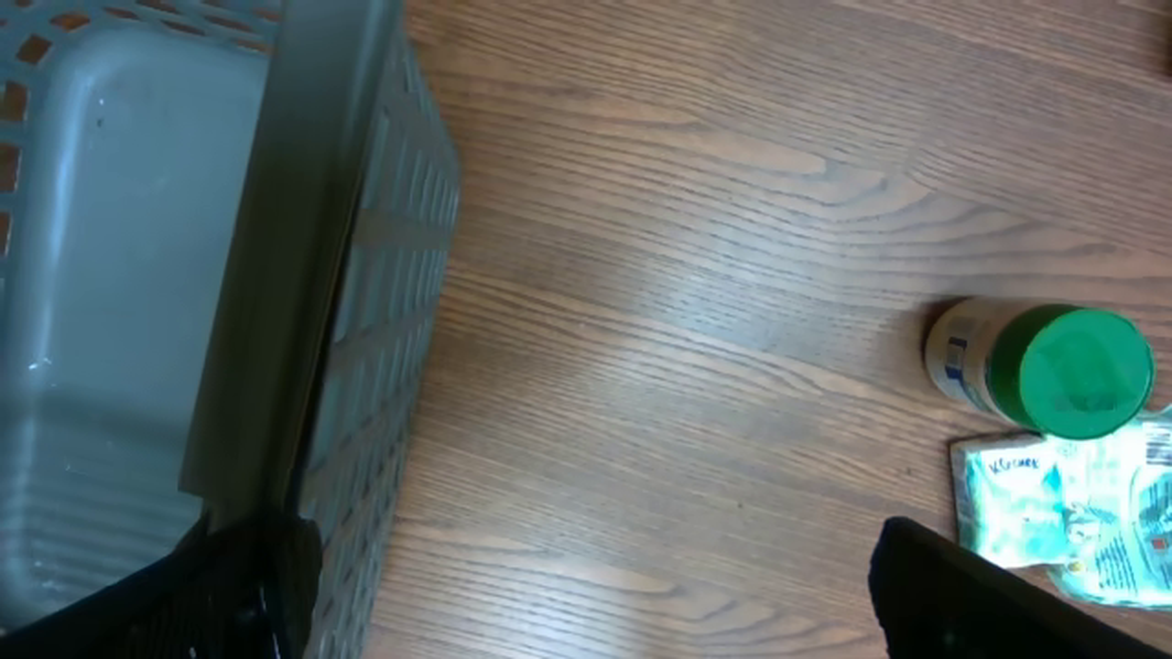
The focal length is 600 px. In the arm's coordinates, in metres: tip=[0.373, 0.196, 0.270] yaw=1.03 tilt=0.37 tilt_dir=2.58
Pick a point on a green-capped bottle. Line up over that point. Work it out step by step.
Green-capped bottle: pixel (1052, 367)
Where the gripper would land: (583, 345)
Gap right in the picture ≈ 0.227 m
Gap up in the picture ≈ 0.002 m
Picture right, in the arm's axes = (cos(yaw), sin(yaw)) = (cos(1.03), sin(1.03)) = (0.515, 0.857)
Picture up, in the arm's axes = (-sin(yaw), cos(yaw)) = (-0.857, 0.515)
Move = gap right * picture right + gap up * picture up = 0.227 * (0.515, 0.857) + 0.002 * (-0.857, 0.515) = (0.115, 0.196) m
New position = tip + move = (0.373, 0.196) + (0.115, 0.196) = (0.488, 0.392) m
Length of the move = sqrt(0.115^2 + 0.196^2) = 0.227 m
Lined up to begin with (within 0.02 m)? 0.227 >= 0.02, so no
